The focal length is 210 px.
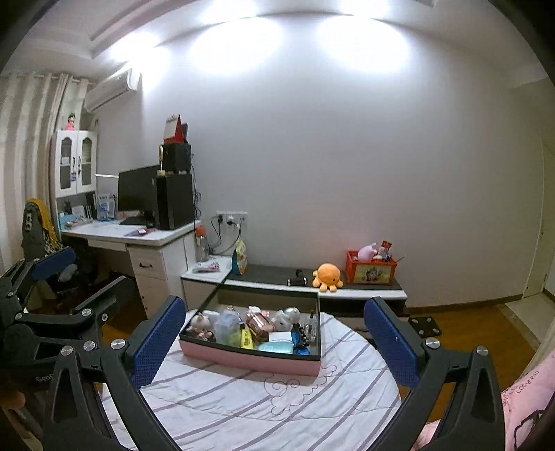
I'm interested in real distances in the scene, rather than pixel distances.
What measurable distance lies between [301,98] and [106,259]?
2.638 metres

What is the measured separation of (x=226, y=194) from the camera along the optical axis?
4.904 ft

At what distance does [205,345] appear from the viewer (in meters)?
0.351

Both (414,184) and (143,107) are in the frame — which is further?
(143,107)

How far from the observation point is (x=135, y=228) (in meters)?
1.368

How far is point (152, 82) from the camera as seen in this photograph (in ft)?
4.373

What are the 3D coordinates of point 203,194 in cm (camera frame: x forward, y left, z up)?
(152.4, 52.0, 32.7)

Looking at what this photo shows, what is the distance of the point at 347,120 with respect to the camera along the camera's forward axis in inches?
48.21

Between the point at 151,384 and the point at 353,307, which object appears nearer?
the point at 151,384

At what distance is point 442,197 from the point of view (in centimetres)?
122.8

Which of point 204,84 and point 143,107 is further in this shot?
point 143,107

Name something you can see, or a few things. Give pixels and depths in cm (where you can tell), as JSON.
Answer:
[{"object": "scale", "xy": [425, 326], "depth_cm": 127.1}, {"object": "desk", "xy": [141, 240], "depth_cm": 109.7}, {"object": "low TV bench", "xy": [312, 291]}]

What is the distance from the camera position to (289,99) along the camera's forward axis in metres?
1.245

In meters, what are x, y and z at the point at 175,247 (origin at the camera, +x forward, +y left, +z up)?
(1.243, 0.612, -0.058)

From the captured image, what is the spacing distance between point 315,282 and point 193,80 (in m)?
1.781

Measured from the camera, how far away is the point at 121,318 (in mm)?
1376

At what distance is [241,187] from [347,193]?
729 millimetres

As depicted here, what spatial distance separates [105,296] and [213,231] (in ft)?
4.989
